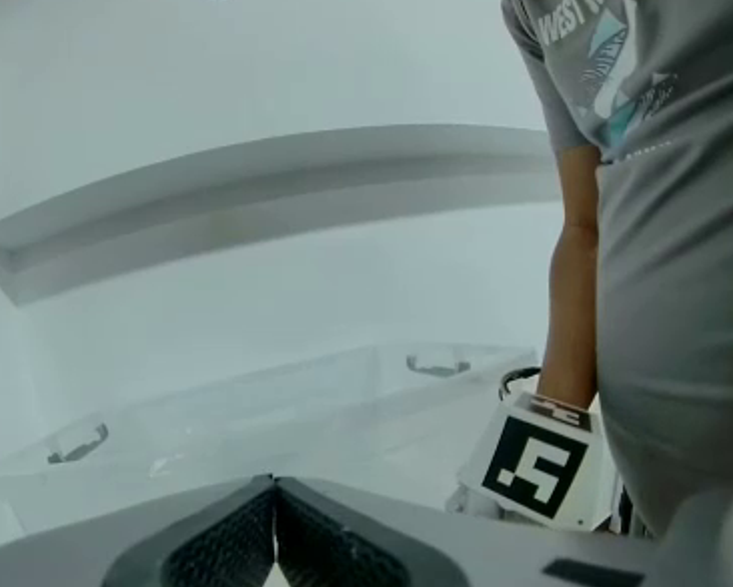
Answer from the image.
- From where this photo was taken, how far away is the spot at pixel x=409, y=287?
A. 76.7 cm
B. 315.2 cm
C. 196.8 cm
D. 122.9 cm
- A
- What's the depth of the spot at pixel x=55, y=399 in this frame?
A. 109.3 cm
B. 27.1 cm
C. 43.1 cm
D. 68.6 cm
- C
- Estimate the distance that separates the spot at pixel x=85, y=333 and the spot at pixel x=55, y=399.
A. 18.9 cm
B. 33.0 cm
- A
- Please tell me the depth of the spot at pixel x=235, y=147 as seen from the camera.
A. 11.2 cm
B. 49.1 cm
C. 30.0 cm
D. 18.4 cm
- B
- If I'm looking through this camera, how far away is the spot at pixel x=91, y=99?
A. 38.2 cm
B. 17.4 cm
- A
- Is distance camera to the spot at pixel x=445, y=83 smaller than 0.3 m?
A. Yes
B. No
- B
